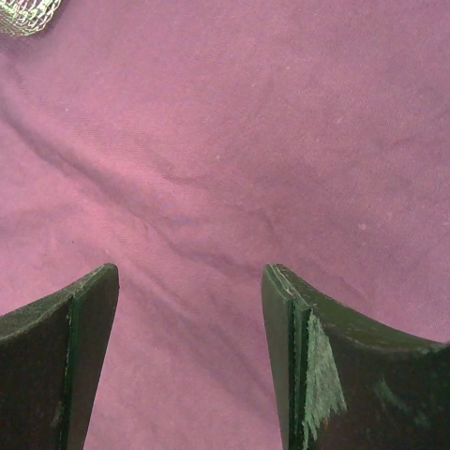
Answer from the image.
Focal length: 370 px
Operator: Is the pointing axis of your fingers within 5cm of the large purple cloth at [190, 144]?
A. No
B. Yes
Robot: B
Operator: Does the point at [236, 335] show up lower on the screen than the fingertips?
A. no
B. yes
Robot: B
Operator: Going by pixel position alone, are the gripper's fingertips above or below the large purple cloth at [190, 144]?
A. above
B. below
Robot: B
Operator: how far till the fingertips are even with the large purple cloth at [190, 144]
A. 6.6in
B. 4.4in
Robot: B
